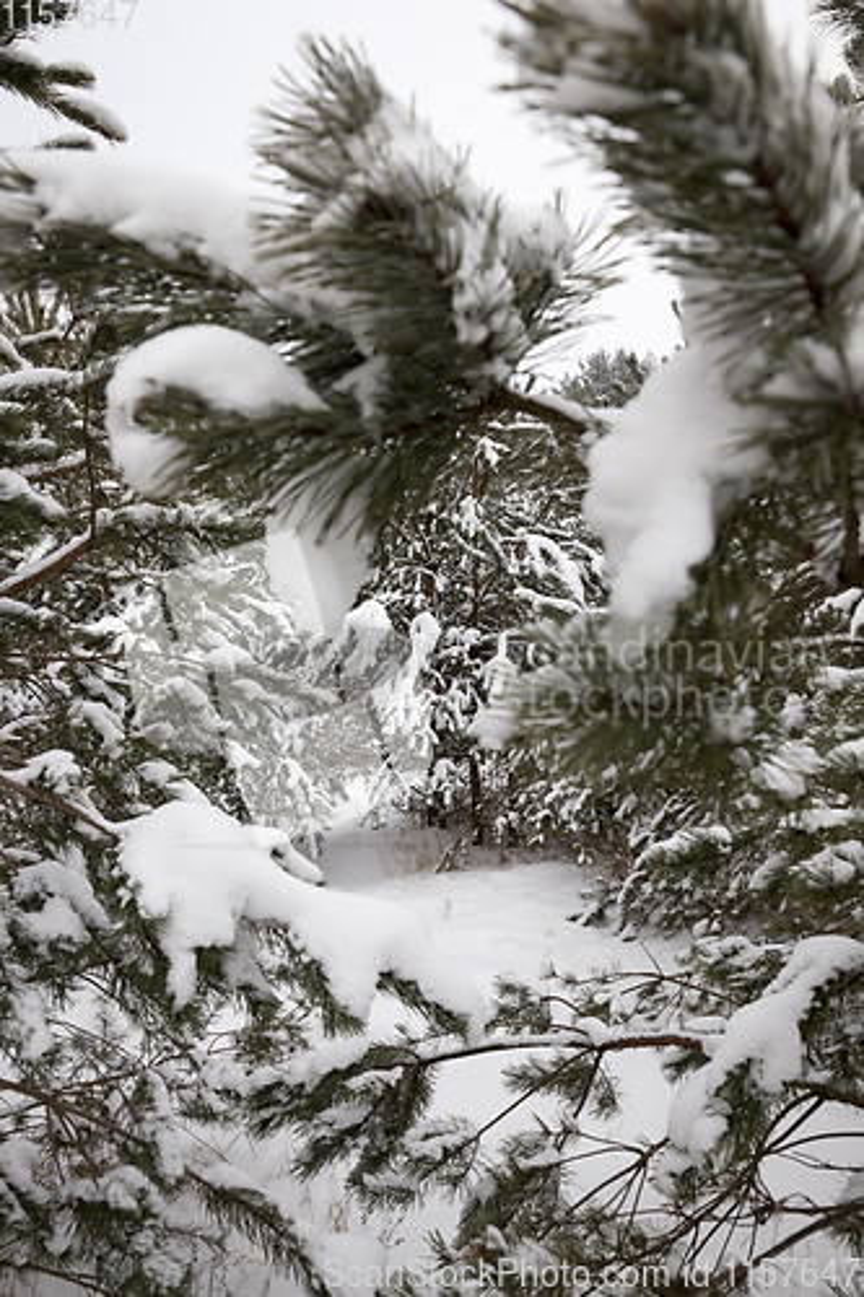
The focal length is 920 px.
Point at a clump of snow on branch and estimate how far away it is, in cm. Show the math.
Position in the image: (258, 891)
Opposite edges: (123, 846), (483, 1005)
Span in pixels = sqrt((483 - 123)**2 + (1005 - 846)**2) = 394 px
Real span ~ 45.0 cm
Distance = focal length * real span / span in pixels = 920 * 45.0 / 394 = 105.1 cm
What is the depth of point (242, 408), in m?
0.649
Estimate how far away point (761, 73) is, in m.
0.566
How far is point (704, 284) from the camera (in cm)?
62.9
